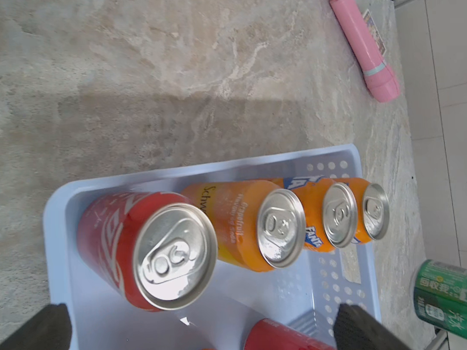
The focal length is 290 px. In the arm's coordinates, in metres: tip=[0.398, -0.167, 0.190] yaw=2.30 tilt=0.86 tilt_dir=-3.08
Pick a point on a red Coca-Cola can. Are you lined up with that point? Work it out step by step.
Red Coca-Cola can: at (141, 251)
Going straight down, the gripper lands at: (132, 276)
Gap right in the image ≈ 0.004 m
Gap up in the image ≈ 0.011 m
Image right, in the arm's axes = (cos(yaw), sin(yaw)) = (cos(2.30), sin(2.30)) = (-0.666, 0.746)
Image up, in the arm's axes = (-sin(yaw), cos(yaw)) = (-0.746, -0.666)
Move = gap right × image right + gap up × image up = 0.004 × (-0.666, 0.746) + 0.011 × (-0.746, -0.666) = (-0.011, -0.004) m
New position = tip + move = (0.398, -0.167) + (-0.011, -0.004) = (0.387, -0.171) m
Distance to move = √((-0.011)² + (-0.004)²) = 0.012 m
Lined up (within 0.02 m)? 0.012 < 0.02, so yes
